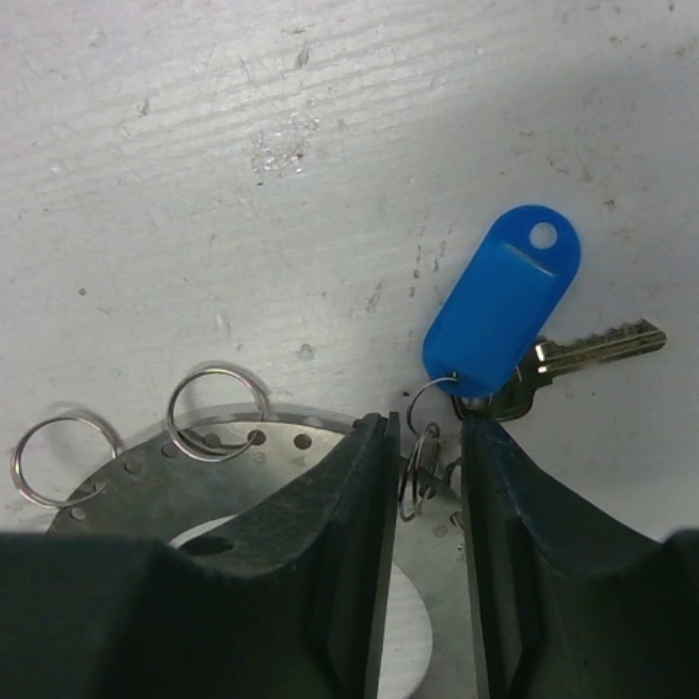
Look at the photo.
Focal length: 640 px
Determine if the small silver key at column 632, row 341 sits right or left of the blue tag in the picture.
Answer: Right
Given a 0.9 cm finger opening, is the blue tag too wide? (Y/N)
Answer: Y
